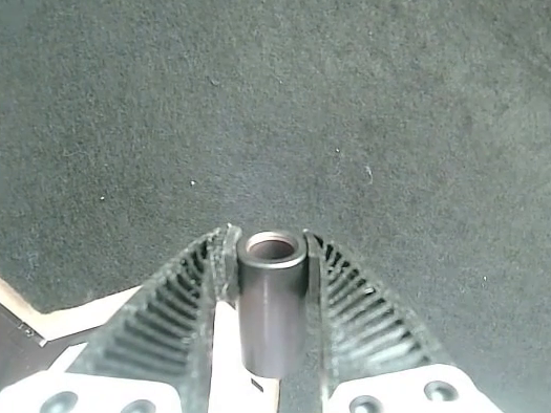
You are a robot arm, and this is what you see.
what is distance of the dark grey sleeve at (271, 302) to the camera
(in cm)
approximately 12 centimetres
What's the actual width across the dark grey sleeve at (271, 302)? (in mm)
approximately 18 millimetres
